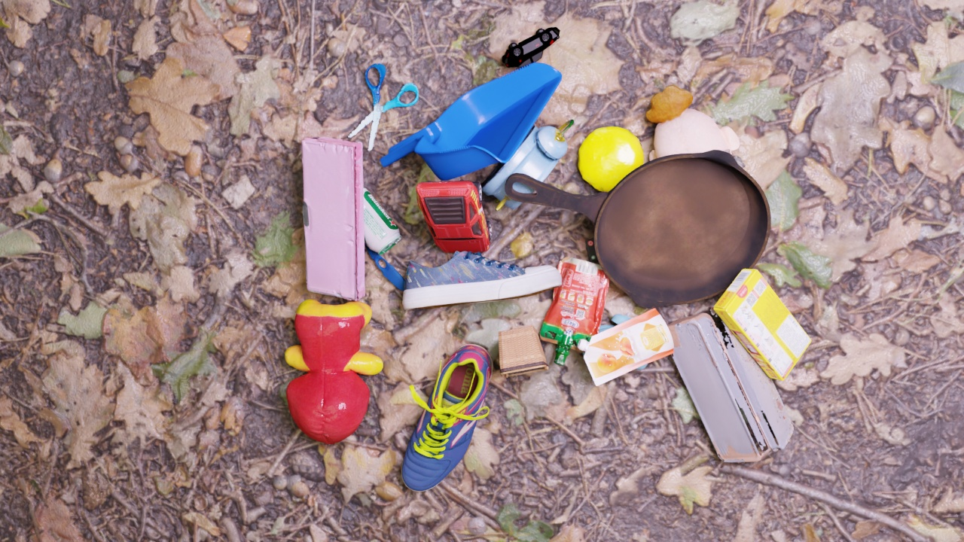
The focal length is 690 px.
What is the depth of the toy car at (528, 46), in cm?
98.9
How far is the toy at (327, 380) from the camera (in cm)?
102.5
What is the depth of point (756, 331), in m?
0.930
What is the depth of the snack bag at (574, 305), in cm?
99.1
